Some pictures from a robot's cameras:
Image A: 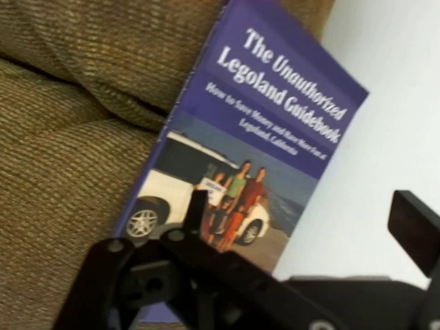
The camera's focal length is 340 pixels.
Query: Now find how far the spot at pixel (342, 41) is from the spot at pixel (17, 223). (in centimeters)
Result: 35.0 cm
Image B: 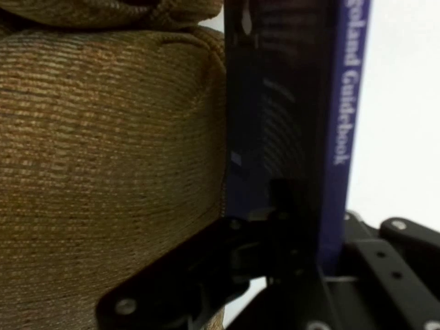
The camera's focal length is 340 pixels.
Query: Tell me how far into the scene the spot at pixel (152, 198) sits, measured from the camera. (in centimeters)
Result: 18.6 cm
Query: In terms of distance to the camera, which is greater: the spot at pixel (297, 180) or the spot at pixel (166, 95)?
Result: The spot at pixel (166, 95)
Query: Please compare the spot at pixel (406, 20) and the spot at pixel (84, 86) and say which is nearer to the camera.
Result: The spot at pixel (84, 86)
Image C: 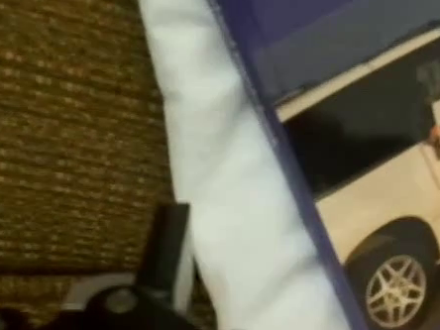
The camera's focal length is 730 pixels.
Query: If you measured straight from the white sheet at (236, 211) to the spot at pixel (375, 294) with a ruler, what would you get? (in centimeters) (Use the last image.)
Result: 4.2 cm
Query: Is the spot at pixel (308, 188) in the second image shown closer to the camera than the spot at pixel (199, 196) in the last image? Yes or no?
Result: Yes
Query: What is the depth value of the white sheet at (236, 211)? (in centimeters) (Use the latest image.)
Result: 17.1 cm
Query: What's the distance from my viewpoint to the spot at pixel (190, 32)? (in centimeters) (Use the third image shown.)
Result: 15.8 cm
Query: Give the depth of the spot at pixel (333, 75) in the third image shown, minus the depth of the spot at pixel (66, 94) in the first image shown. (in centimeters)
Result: -10.4 cm
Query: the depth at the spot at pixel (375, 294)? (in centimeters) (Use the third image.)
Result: 18.0 cm
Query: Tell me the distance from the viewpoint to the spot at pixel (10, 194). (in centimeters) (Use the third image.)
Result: 17.9 cm
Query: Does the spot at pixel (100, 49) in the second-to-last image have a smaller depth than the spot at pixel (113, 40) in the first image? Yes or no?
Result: Yes
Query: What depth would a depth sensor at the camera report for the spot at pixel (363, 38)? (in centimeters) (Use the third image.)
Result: 16.4 cm
